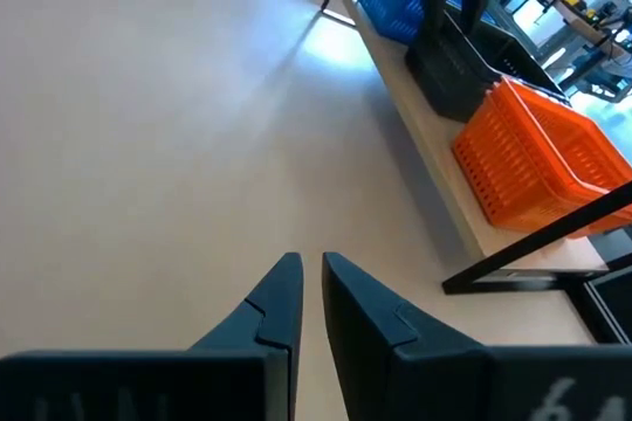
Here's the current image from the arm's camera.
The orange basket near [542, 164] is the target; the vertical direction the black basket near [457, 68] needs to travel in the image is down.
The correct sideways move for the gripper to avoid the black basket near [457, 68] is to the left.
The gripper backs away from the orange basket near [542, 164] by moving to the left.
